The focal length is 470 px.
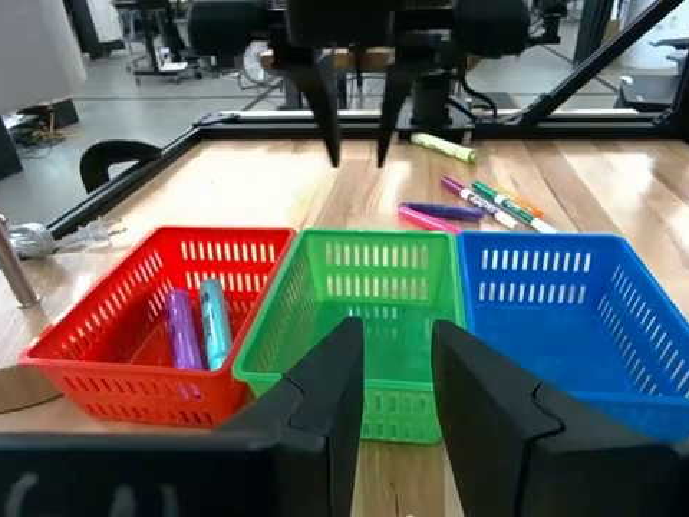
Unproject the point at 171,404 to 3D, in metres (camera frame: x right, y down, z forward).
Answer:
(-0.095, 0.080, 0.259)

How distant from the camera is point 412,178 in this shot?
0.579 m

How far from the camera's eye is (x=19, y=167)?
8.799 feet

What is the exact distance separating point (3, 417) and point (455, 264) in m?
0.288

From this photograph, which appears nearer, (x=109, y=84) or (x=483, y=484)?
(x=483, y=484)

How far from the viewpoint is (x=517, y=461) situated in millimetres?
63

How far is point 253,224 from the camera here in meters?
0.495

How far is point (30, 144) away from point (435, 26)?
3522 mm

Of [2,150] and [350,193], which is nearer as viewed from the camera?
[350,193]

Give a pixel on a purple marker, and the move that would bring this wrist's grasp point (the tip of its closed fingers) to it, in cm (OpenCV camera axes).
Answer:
(178, 329), offset (-12.4, 2.7, 20.2)

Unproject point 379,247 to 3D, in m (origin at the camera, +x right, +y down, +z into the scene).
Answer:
(0.026, -0.008, 0.343)

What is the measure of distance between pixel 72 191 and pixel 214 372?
96.88 inches

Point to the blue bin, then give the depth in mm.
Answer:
(590, 323), 322 mm

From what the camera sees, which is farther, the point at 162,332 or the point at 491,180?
the point at 491,180

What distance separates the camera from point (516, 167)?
59.4 cm

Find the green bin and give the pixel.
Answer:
(368, 310)

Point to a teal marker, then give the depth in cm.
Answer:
(213, 319), 31.5 cm

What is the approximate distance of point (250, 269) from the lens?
0.366 metres

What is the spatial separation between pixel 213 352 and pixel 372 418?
110 mm

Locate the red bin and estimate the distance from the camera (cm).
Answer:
(137, 338), 33.5 cm

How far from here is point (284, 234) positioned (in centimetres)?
35.2

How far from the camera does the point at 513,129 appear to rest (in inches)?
27.22
